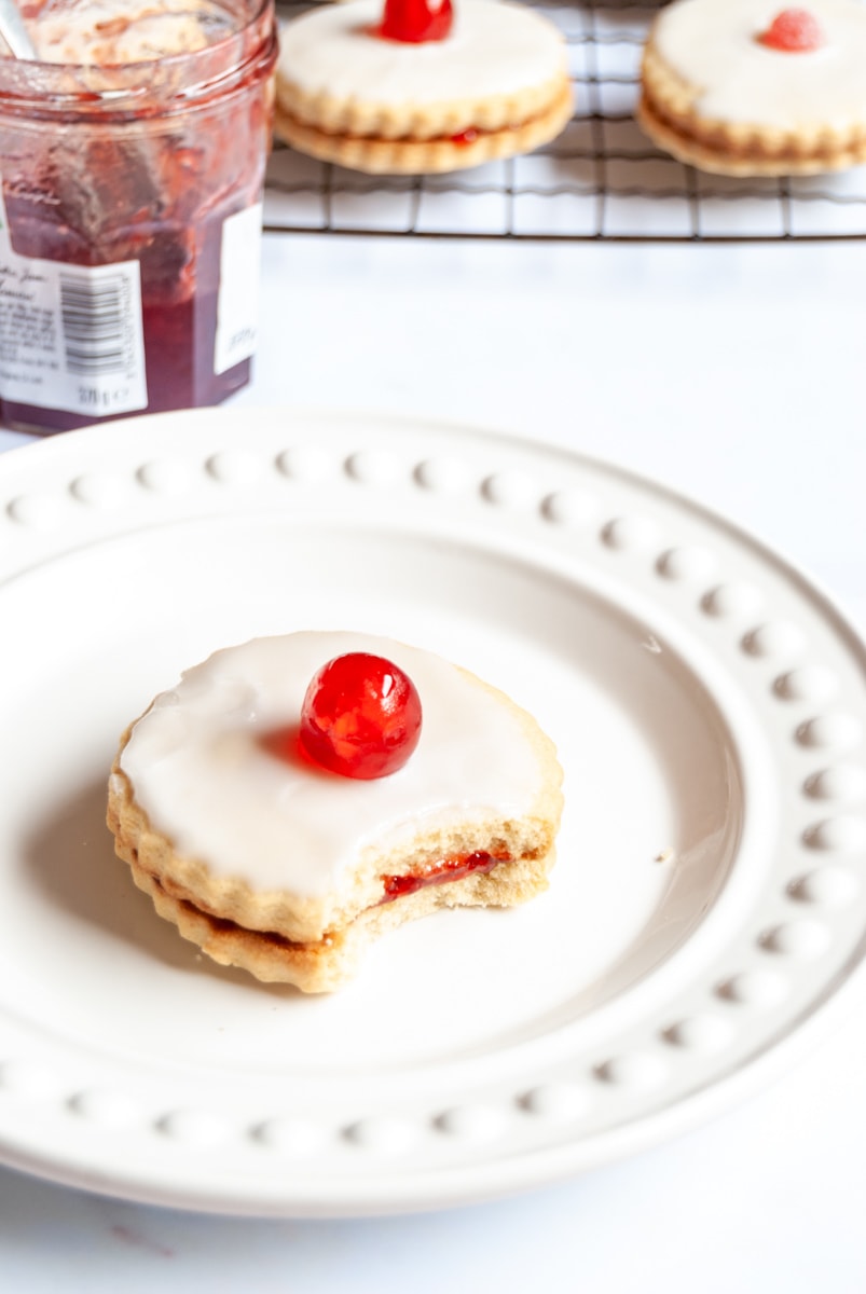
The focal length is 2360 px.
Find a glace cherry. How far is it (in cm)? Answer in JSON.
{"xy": [360, 717], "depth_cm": 37.7}
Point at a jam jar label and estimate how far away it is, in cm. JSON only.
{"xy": [238, 289], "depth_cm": 50.2}
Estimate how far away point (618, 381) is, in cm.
54.9
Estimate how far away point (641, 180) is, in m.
0.609
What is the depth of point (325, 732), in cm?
38.2
